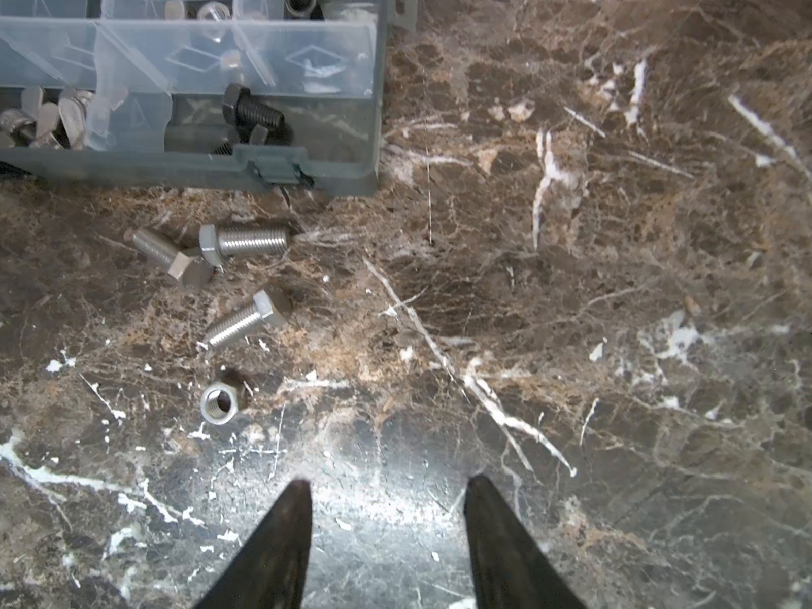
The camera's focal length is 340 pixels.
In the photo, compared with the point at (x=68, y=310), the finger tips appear lower.
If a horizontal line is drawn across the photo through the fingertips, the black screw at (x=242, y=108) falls above it.
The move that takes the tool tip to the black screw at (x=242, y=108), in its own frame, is 92 millimeters left, 93 millimeters up and 176 millimeters forward.
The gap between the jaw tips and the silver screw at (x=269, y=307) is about 132 millimeters.
